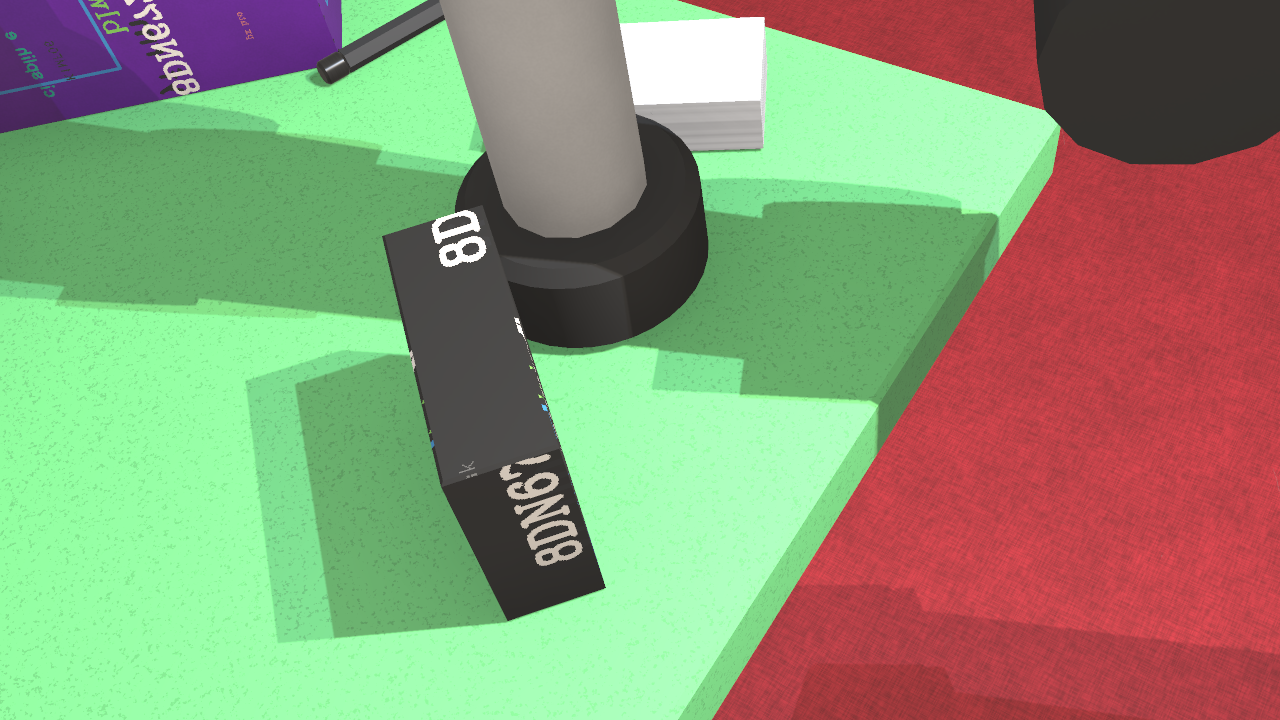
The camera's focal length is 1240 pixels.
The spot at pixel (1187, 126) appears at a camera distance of 251 mm.
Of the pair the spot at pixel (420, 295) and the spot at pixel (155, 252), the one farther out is the spot at pixel (155, 252).
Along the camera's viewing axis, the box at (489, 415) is 274 mm out.
